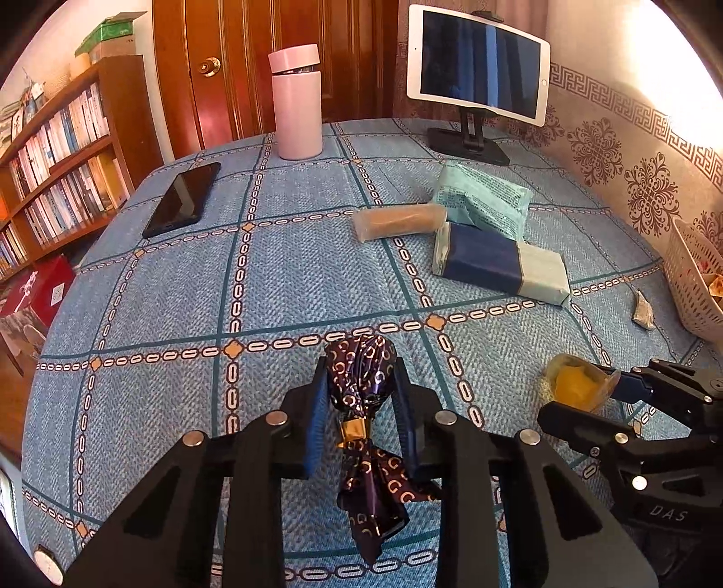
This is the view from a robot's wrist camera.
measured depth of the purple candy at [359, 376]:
10.4 cm
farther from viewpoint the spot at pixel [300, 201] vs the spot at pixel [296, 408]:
the spot at pixel [300, 201]
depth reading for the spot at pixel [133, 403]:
12.2 cm
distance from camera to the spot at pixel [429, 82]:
30.7 cm
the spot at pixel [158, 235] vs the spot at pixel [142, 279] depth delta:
4.5 cm
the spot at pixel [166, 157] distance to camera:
74.3 cm
